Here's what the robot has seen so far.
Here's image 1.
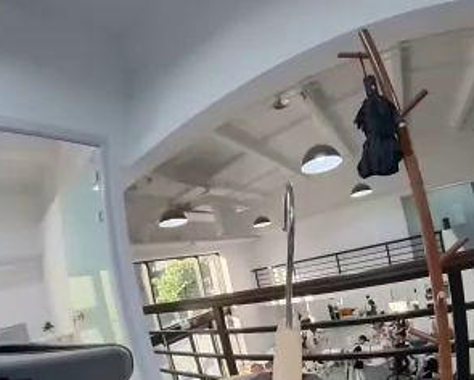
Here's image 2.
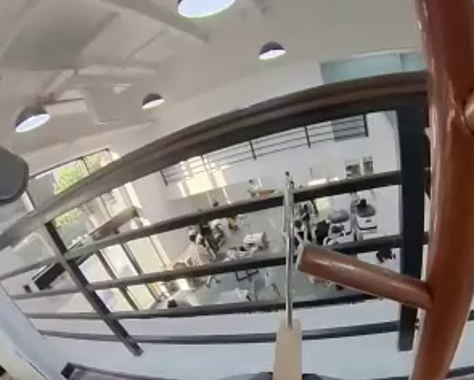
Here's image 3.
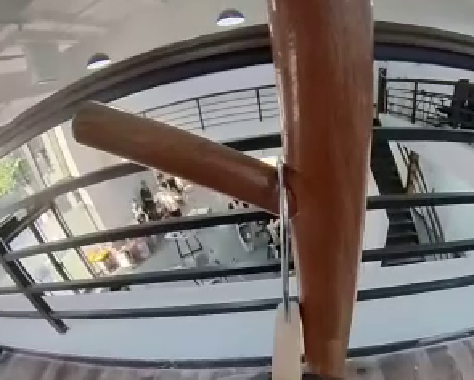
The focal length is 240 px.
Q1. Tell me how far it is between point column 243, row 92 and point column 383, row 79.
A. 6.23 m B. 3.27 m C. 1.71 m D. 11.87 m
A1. B

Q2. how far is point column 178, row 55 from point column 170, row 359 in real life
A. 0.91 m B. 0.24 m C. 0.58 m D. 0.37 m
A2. A

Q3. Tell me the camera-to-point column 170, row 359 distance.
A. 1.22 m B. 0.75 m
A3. B

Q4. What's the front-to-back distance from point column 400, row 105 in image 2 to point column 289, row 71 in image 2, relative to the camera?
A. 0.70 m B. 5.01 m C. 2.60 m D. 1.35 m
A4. B

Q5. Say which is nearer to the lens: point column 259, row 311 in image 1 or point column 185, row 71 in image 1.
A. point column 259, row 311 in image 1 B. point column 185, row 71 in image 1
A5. B

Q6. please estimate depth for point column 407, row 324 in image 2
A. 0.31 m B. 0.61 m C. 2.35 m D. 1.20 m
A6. B

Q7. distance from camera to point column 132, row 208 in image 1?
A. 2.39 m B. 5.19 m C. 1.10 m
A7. B

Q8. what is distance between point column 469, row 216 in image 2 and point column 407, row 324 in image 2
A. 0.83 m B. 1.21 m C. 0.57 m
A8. A

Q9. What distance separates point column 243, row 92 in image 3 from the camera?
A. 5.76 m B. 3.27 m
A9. A

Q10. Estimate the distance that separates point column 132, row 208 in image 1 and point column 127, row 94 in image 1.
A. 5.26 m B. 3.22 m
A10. B

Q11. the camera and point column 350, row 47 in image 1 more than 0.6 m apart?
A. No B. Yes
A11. B

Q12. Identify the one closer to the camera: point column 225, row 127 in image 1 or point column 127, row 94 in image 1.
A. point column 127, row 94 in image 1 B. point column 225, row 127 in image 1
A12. A

